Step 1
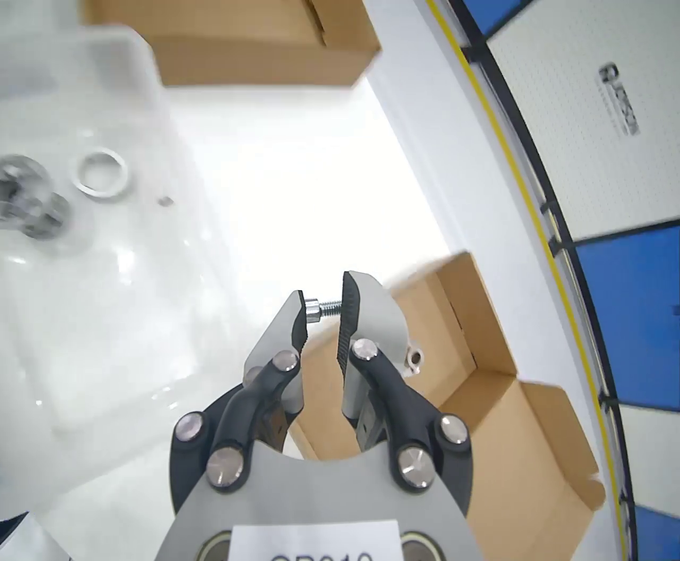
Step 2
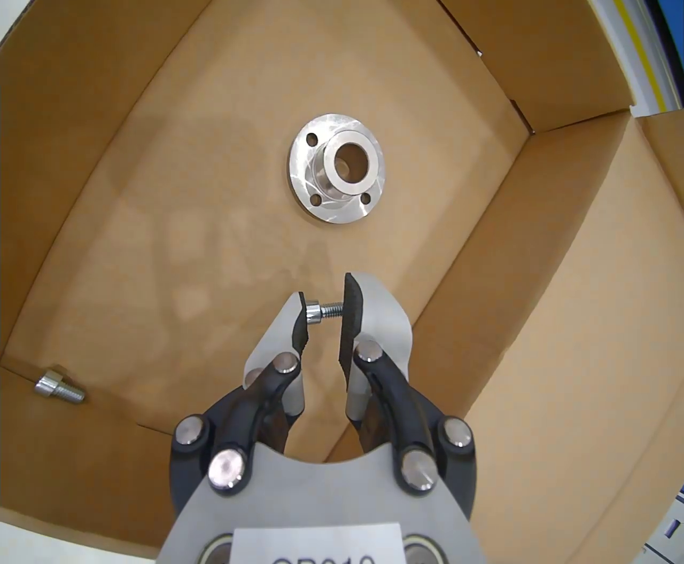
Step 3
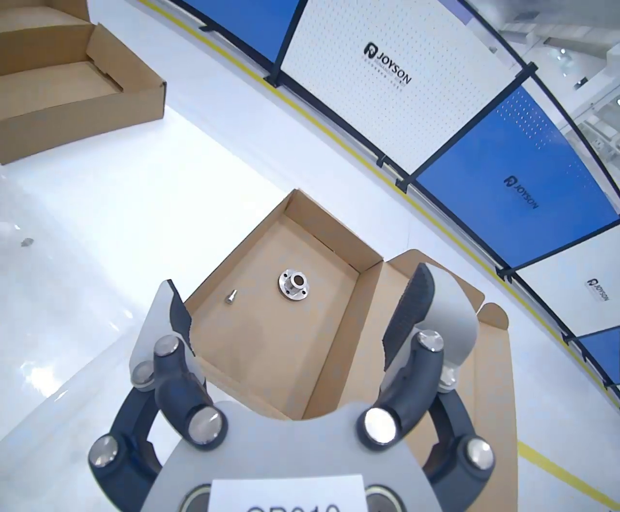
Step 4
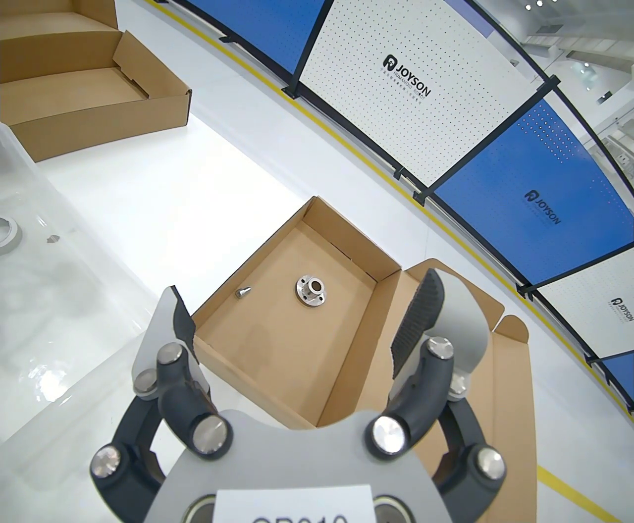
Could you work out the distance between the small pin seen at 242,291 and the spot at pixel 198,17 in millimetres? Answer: Around 2467 mm.
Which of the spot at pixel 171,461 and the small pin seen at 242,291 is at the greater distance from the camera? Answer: The small pin seen at 242,291.
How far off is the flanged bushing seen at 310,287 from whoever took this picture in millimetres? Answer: Around 372 mm.
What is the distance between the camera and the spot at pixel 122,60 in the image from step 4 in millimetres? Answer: Around 447 mm.
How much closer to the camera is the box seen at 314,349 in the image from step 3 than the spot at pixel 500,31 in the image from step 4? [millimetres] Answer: 750 mm.
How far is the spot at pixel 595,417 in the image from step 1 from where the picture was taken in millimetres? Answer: Around 1670 mm.
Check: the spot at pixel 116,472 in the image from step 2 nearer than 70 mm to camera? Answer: No.
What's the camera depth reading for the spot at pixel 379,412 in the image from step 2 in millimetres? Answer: Around 74 mm.
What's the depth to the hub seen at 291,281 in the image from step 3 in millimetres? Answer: Around 364 mm.
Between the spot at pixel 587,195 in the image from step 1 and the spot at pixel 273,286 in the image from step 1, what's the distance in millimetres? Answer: Around 1740 mm.
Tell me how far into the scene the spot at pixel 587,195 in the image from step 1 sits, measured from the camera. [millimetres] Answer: Around 1232 mm.
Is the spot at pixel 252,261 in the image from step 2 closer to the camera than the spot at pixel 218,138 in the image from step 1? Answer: Yes.
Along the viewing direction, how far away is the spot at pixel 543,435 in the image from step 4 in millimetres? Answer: Around 1237 mm.
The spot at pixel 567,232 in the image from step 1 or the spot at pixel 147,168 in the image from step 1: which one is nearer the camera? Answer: The spot at pixel 147,168 in the image from step 1.
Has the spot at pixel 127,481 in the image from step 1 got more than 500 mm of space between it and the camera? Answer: No.
